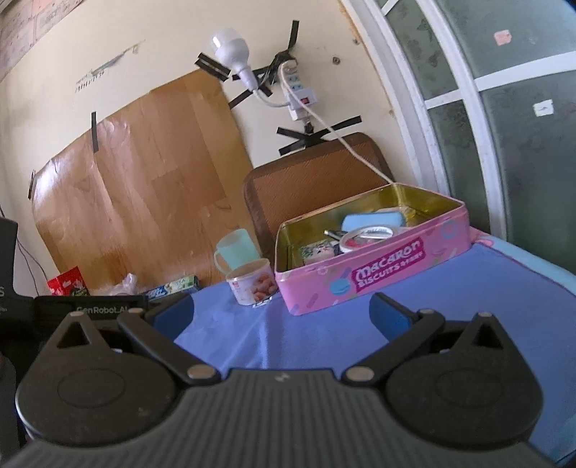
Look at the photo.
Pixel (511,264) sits 25.3 cm from the camera.
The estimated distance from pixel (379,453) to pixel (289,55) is 71.6 cm.
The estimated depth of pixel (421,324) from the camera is 7.7 cm.
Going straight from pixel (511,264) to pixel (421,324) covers 30.5 cm.
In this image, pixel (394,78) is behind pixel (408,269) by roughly 23.4 cm.
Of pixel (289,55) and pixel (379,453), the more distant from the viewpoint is pixel (289,55).
